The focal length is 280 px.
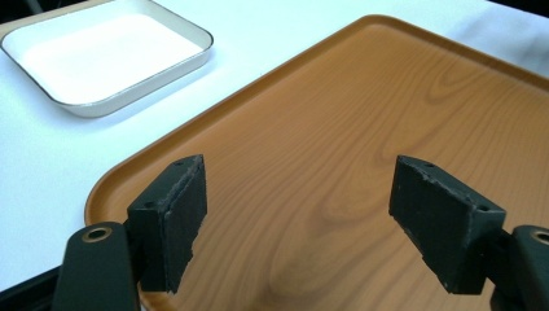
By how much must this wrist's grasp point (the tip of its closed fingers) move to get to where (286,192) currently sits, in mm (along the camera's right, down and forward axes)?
(-1, 18, 80)

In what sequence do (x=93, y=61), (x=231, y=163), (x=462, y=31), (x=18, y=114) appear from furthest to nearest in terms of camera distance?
(x=462, y=31)
(x=93, y=61)
(x=18, y=114)
(x=231, y=163)

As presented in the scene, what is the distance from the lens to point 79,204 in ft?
0.604

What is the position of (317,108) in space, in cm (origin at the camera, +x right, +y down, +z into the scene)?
(3.8, -4.2, 24.9)

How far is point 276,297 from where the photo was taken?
0.152m

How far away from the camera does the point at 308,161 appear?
212 millimetres

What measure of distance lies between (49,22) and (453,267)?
384mm

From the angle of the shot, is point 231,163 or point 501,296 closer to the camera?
point 501,296

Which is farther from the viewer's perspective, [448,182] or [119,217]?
[119,217]

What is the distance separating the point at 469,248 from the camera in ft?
0.229

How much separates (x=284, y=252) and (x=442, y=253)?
104mm

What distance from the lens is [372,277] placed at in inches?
6.35

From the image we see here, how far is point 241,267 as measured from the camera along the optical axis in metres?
0.161

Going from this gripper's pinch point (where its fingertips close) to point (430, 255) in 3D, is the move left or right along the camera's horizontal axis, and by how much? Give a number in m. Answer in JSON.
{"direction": "right", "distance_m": 0.036}

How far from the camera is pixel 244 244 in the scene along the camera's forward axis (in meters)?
0.169

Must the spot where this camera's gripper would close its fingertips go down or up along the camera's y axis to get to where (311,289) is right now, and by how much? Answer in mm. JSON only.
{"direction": "down", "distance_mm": 67}

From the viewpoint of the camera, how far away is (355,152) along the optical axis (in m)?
0.220

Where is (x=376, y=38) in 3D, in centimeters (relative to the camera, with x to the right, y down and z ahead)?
(12.0, -13.9, 33.2)

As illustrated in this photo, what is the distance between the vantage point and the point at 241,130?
8.93 inches

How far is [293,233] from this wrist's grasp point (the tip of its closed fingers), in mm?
74

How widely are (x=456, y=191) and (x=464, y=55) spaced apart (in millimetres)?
315

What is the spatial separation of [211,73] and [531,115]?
0.306 m

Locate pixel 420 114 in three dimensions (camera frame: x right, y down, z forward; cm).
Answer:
(13.1, -3.7, 25.2)

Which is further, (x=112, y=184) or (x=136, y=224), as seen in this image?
(x=112, y=184)

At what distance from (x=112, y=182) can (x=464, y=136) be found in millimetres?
276

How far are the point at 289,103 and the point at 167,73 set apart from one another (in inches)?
4.50

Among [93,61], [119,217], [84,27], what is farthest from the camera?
[84,27]
